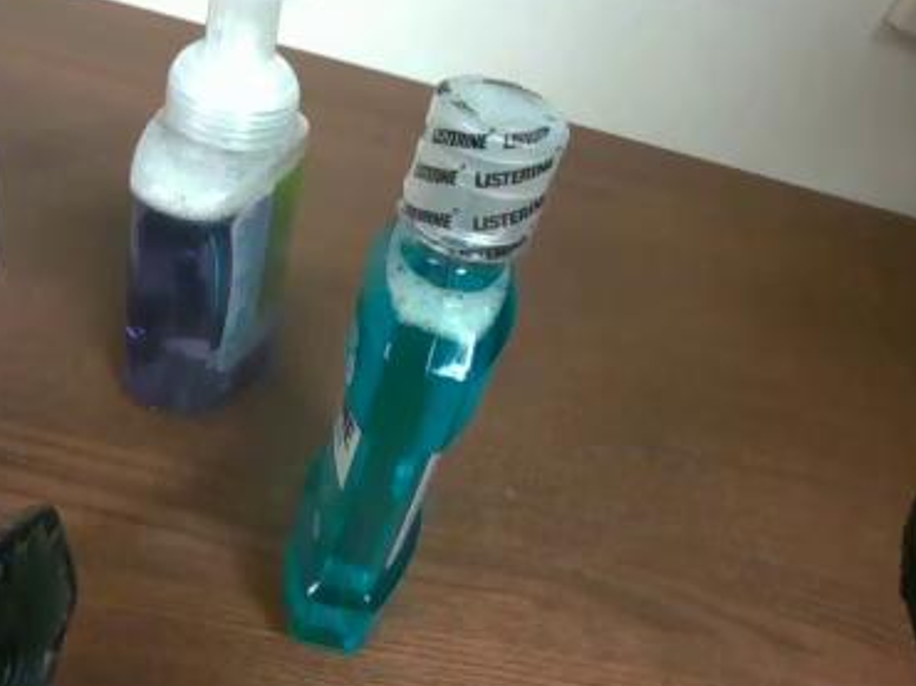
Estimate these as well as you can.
What's the minimum gripper opening that fits around the blue mouthwash bottle at (439, 295)? Tell me briefly. My estimate is 4 centimetres.
